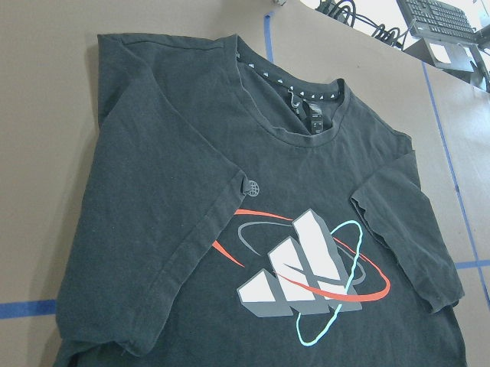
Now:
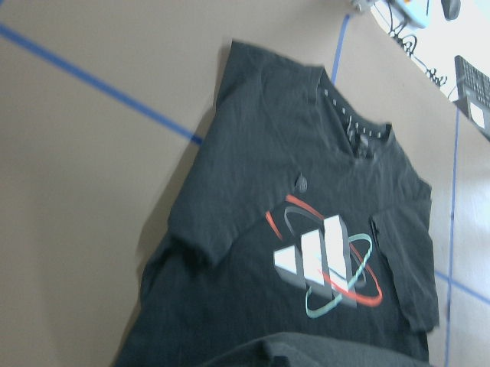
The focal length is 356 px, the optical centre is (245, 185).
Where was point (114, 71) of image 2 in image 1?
out of view
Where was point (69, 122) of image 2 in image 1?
out of view
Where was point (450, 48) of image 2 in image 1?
out of view
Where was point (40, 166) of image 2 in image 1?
out of view
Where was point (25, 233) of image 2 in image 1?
out of view
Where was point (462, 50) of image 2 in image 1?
out of view
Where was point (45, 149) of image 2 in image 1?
out of view
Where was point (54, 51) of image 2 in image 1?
out of view
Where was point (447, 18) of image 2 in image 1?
out of view
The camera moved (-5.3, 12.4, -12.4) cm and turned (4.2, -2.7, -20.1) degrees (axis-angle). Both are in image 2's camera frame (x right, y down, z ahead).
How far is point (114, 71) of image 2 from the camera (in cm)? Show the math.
In image 1: out of view, so can't triangulate
Depth ≈ 35.5 cm
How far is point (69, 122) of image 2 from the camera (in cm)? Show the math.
In image 1: out of view, so can't triangulate
Depth ≈ 32.3 cm
